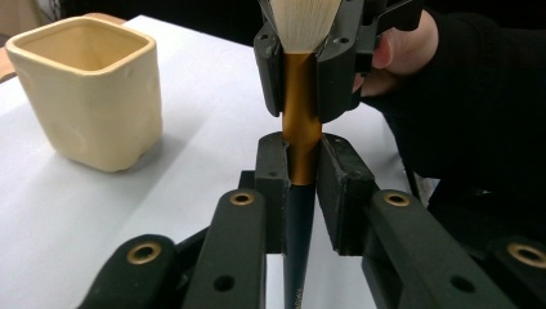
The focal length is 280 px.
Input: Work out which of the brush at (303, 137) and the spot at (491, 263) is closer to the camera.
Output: the spot at (491, 263)
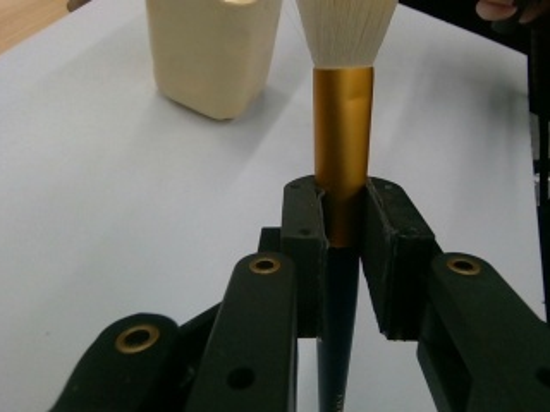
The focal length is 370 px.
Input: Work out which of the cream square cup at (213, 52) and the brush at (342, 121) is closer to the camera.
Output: the brush
